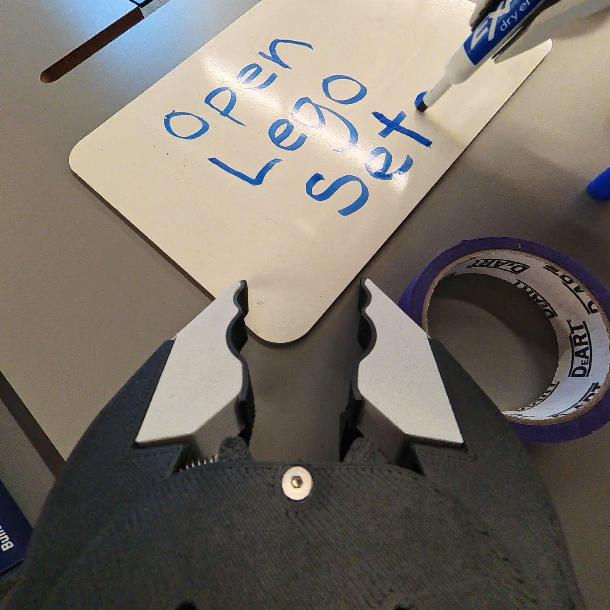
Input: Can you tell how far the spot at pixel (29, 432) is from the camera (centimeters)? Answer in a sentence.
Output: The spot at pixel (29, 432) sits 17.2 cm from the camera.
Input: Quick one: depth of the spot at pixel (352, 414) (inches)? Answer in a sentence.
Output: The distance between the lens and the spot at pixel (352, 414) is 3.0 in.
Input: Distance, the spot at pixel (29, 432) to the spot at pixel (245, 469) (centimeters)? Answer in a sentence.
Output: The 3D distance between the spot at pixel (29, 432) and the spot at pixel (245, 469) comes to 21.7 cm.
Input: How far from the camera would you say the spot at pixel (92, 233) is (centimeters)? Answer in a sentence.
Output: Seen from the camera, the spot at pixel (92, 233) lies at a depth of 17.5 cm.
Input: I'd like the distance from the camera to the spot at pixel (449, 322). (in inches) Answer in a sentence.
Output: The spot at pixel (449, 322) has a depth from the camera of 5.7 in.
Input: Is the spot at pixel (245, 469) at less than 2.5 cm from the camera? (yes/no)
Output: No.
